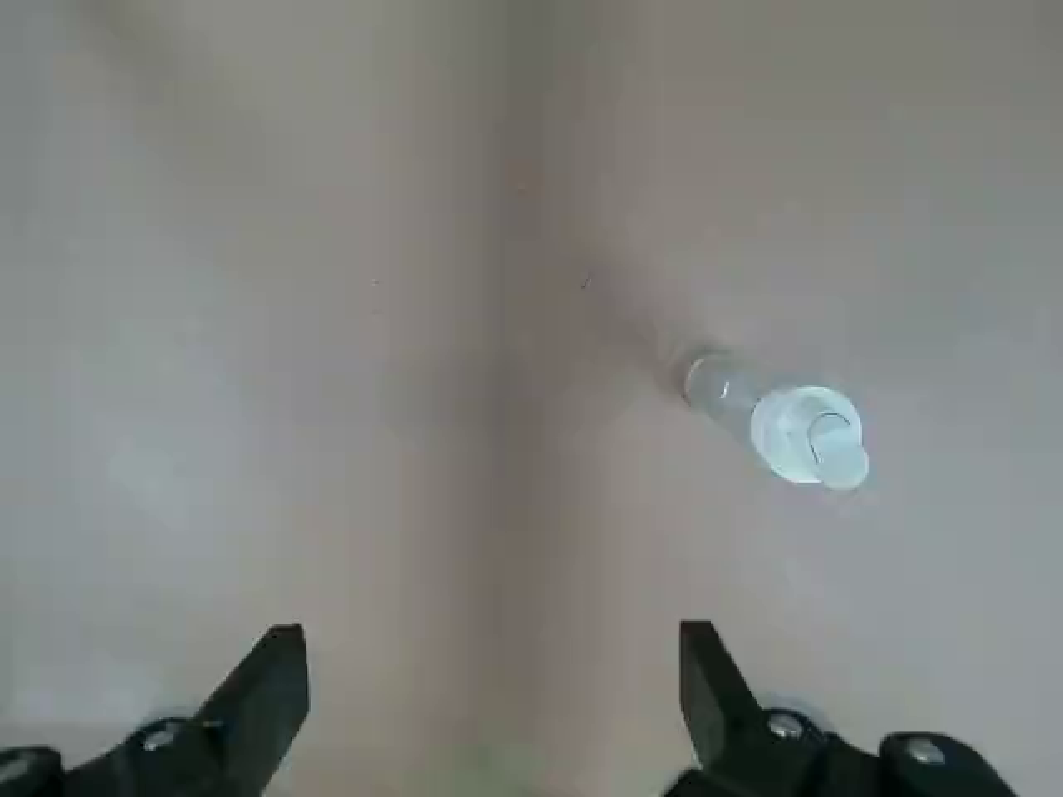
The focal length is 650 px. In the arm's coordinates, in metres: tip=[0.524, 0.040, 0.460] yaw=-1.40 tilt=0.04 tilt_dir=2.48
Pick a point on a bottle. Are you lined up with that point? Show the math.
Bottle: pixel (781, 424)
Where the gripper would land: (541, 389)
Gap right in the picture ≈ 0.150 m
Gap up in the picture ≈ 0.006 m, ignoring height (the point only appears below the landing spot because of the viewpoint)
Picture right, in the arm's axes = (cos(yaw), sin(yaw)) = (cos(-1.40), sin(-1.40)) = (0.170, -0.985)
Picture up, in the arm's axes = (-sin(yaw), cos(yaw)) = (0.985, 0.170)
Move = gap right · picture right + gap up · picture up = 0.150 · (0.170, -0.985) + 0.006 · (0.985, 0.170) = (0.031, -0.147) m
New position = tip + move = (0.524, 0.040) + (0.031, -0.147) = (0.555, -0.107) m
Distance to move = √(0.031² + (-0.147)²) = 0.150 m
Lined up (within 0.02 m)? 0.150 ≥ 0.02, so no
